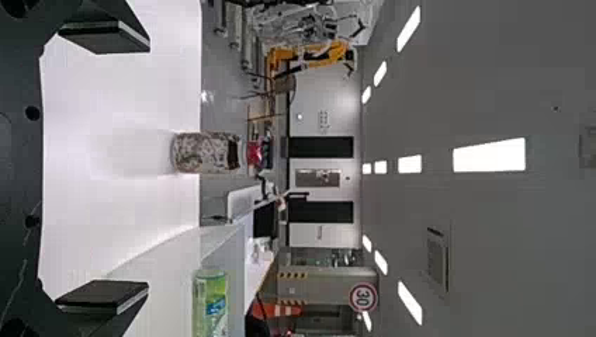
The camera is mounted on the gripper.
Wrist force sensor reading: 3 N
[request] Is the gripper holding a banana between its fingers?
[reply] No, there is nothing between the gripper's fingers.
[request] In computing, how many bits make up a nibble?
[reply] Four bits
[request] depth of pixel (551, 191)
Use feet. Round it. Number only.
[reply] 7
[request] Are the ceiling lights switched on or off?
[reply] Switched on
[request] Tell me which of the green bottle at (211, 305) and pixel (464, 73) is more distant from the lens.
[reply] pixel (464, 73)
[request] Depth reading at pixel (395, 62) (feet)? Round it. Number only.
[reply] 21
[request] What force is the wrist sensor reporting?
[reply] 3 N
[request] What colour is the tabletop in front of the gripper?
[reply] White
